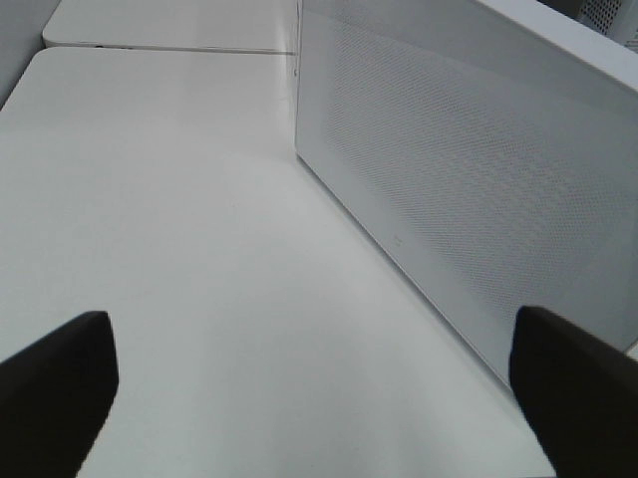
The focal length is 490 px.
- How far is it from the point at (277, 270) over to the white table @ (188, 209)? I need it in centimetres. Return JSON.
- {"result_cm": 11.3}
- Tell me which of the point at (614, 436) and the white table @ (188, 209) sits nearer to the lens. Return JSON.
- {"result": "point at (614, 436)"}
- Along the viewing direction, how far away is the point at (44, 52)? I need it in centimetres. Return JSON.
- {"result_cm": 65.1}
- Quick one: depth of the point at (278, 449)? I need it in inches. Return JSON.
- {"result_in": 13.4}
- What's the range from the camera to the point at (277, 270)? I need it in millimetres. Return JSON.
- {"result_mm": 439}
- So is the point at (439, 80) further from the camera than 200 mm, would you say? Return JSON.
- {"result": true}
